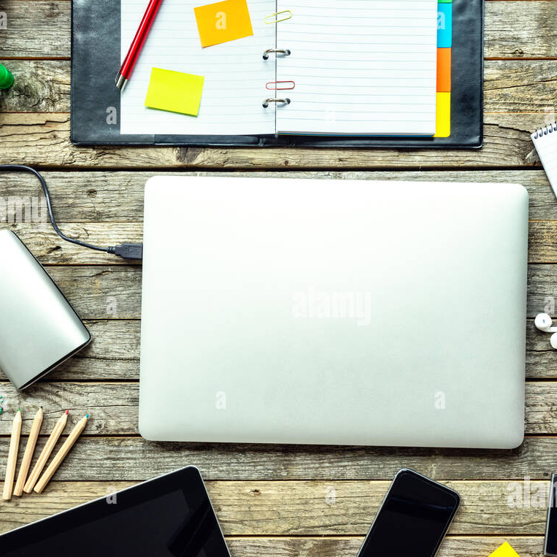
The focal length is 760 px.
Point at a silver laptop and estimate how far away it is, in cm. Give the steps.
Location: (333, 312)
Opposite edges: (142, 309), (524, 318)
Size in pixels = sqrt((524 - 142)**2 + (318 - 309)**2) = 382 px
True size ~ 31.6 cm
Depth = focal length * true size / size in pixels = 760 * 31.6 / 382 = 62.9 cm
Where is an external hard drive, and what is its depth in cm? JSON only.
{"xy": [14, 309], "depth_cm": 64.7}
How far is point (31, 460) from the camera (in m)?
0.68
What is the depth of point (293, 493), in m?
0.68
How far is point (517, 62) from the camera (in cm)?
69.1
